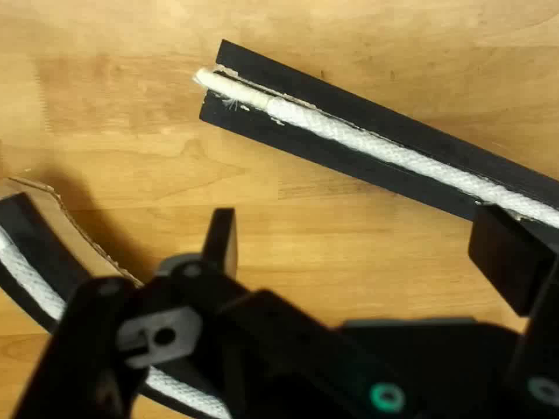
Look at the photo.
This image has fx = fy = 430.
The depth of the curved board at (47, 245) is 42.4 cm.
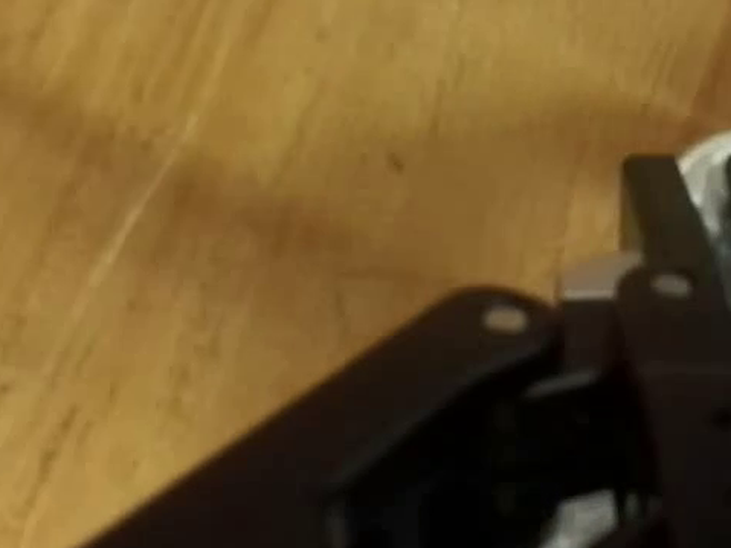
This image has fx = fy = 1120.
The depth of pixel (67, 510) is 17.5 cm.
